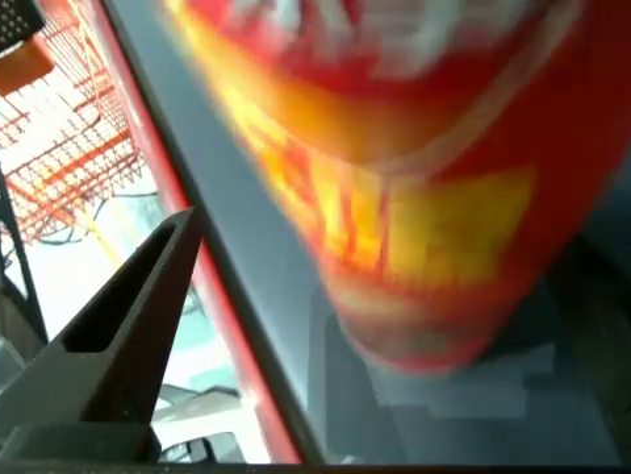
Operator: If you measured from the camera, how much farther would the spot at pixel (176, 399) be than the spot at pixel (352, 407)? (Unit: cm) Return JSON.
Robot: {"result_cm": 73.3}
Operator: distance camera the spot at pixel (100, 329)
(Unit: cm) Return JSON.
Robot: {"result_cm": 8.6}
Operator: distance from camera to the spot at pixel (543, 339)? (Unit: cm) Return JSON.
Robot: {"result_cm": 16.9}
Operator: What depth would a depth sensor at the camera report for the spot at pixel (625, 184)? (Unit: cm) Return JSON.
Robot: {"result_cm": 19.0}
